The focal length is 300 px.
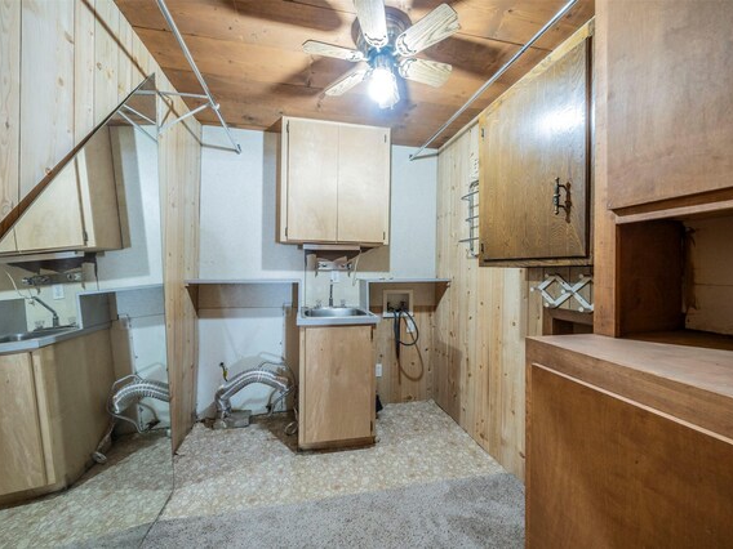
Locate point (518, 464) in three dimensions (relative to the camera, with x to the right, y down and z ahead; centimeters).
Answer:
(89, 112, 179)

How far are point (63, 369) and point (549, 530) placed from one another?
5.06 feet

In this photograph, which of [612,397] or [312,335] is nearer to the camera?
[612,397]

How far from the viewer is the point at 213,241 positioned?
8.57ft

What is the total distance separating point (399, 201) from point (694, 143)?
2385mm

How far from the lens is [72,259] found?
3.61ft

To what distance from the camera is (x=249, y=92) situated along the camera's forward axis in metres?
2.05

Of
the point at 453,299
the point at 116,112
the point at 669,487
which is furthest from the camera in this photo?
the point at 453,299

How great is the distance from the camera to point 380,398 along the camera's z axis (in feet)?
9.24

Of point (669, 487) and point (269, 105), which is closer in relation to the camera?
point (669, 487)

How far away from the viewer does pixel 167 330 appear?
187cm

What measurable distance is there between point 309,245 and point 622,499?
2.16m

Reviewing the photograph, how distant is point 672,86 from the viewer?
0.65 meters

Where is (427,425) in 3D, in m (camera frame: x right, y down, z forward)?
(0.50, 1.23, 2.46)

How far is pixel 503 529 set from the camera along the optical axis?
1.46 meters

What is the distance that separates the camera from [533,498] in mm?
779

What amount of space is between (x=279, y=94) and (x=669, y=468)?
97.3 inches

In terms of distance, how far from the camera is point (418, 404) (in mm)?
2864

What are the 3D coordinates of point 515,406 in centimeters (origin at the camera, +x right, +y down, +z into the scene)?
(89, 80, 183)

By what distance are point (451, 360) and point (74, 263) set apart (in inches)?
98.3

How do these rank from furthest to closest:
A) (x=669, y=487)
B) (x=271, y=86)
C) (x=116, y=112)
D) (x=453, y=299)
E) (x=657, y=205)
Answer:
(x=453, y=299), (x=271, y=86), (x=116, y=112), (x=657, y=205), (x=669, y=487)

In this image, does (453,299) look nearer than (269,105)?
No

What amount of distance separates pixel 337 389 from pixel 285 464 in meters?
0.56
